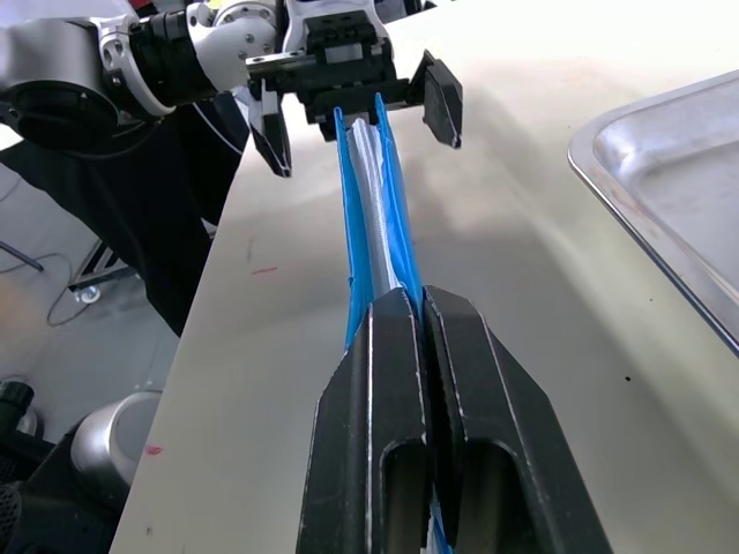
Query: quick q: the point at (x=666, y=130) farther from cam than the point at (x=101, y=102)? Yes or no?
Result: No.
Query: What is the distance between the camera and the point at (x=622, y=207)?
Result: Around 18.8 centimetres.
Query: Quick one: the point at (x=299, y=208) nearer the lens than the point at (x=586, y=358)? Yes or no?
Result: No.
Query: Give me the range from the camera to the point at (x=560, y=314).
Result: Around 17.3 centimetres.
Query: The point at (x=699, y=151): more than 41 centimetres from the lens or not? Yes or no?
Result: No.
